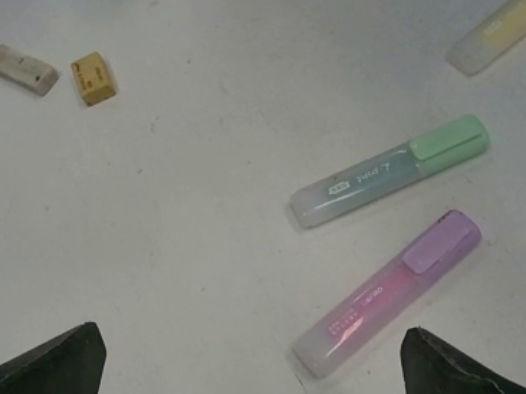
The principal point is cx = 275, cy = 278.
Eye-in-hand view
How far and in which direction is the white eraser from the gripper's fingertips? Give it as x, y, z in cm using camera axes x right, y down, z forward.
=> (-18.8, -17.4, 25.7)
